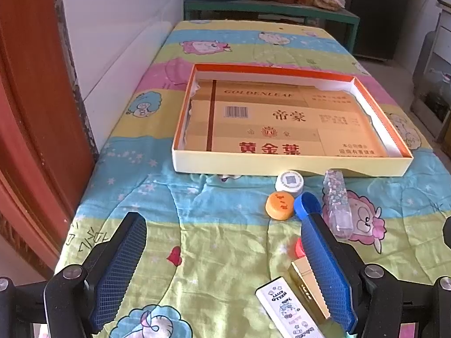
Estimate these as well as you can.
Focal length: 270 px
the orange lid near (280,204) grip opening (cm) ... 3
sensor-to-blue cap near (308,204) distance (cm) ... 26
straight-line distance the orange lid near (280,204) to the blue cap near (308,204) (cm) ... 3
